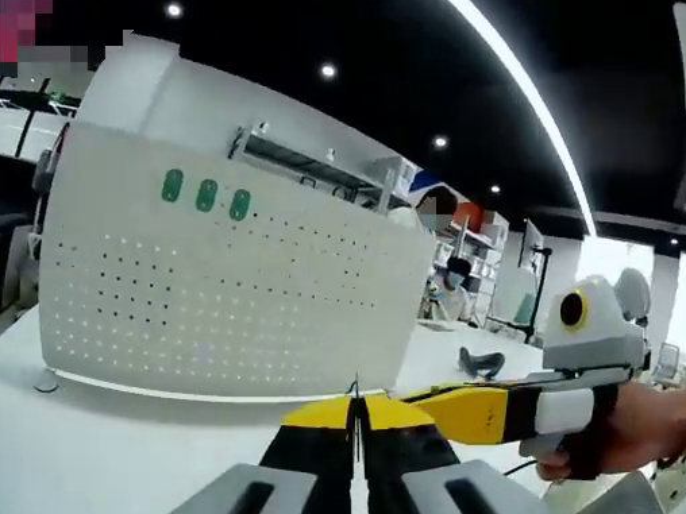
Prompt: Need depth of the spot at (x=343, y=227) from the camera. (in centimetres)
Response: About 48.2 centimetres.

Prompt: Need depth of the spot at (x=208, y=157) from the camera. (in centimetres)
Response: About 34.6 centimetres.

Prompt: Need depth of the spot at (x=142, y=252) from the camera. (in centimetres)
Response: About 31.6 centimetres.

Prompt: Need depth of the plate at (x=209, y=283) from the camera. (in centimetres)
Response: About 37.5 centimetres.

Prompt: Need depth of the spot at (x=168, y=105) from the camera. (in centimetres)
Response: About 206.3 centimetres.

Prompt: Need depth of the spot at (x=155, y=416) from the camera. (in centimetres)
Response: About 29.3 centimetres.

